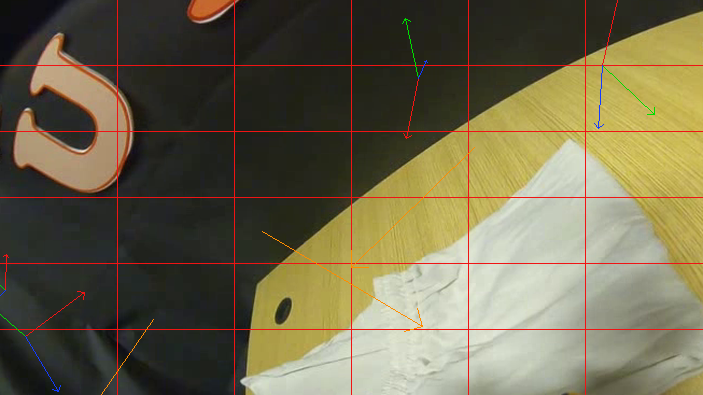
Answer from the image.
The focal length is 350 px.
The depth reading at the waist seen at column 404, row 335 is 30 centimeters.
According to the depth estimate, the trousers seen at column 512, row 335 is 19 centimeters from the camera.
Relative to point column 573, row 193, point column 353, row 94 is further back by 24 centimeters.
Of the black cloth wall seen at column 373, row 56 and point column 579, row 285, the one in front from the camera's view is point column 579, row 285.
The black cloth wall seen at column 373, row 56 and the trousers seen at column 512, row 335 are 41 centimeters apart.
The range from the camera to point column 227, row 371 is 81 centimeters.
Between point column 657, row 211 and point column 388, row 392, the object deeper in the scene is point column 388, row 392.
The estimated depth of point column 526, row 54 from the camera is 43 centimeters.
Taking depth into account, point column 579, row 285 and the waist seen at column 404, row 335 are 18 centimeters apart.
